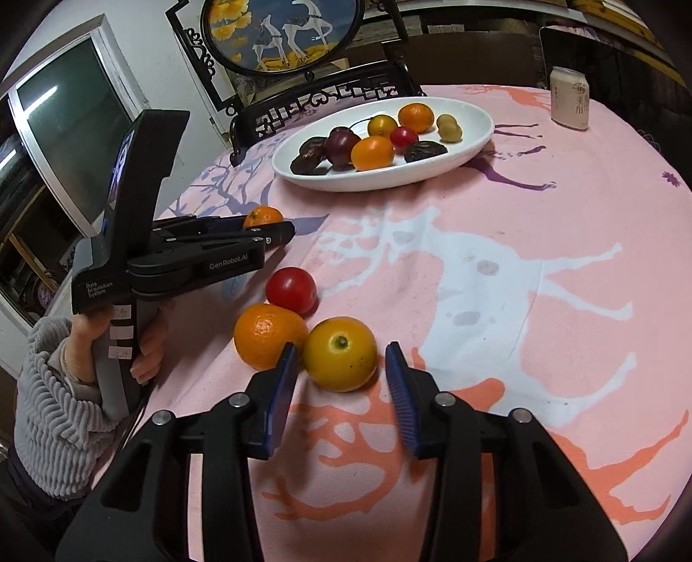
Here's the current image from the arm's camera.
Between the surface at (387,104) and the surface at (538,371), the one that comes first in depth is the surface at (538,371).
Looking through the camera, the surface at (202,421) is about 0.068 m away.
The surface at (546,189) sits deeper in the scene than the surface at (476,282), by 0.028 m.
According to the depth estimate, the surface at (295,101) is 0.437 m from the camera.
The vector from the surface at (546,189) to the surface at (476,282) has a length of 0.130 m.
